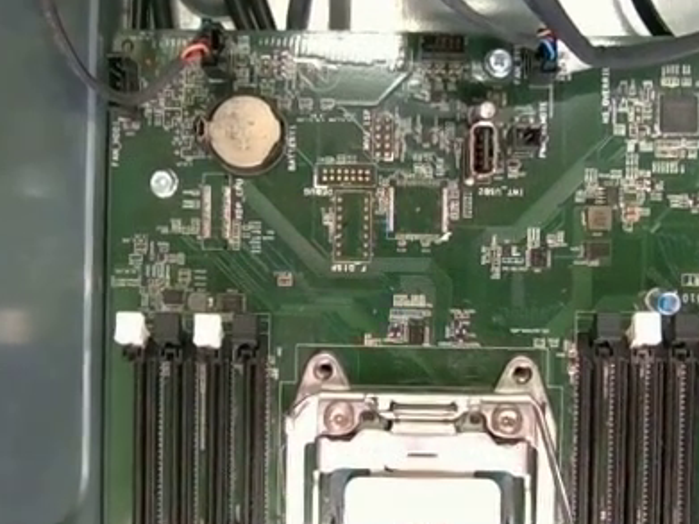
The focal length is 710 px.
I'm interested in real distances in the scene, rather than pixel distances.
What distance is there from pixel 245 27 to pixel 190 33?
0.057 feet

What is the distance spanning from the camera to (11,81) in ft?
0.51

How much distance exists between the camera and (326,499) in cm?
19.7

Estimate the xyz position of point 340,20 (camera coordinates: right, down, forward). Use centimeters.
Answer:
(-0.3, -7.4, 21.7)

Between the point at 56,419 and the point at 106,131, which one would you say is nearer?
the point at 56,419

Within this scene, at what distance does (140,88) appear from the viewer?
8.06 inches

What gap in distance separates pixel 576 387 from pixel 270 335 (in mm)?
87

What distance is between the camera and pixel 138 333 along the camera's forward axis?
0.19 meters

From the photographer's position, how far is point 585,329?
0.20 metres

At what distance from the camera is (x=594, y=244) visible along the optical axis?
19.8cm

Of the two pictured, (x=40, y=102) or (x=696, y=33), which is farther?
(x=696, y=33)

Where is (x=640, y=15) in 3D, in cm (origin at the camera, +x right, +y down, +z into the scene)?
(8.5, -7.2, 20.5)

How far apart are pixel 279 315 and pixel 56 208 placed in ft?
0.21

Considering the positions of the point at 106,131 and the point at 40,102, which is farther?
the point at 106,131

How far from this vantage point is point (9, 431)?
0.518 feet

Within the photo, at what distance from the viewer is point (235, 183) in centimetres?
20.3

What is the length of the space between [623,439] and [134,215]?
15.1cm

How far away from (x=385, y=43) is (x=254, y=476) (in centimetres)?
12.8

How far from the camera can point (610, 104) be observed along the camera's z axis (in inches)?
7.83

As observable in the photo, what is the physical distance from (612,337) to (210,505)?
12.0cm

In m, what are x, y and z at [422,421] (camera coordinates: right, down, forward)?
(0.020, 0.044, 0.194)
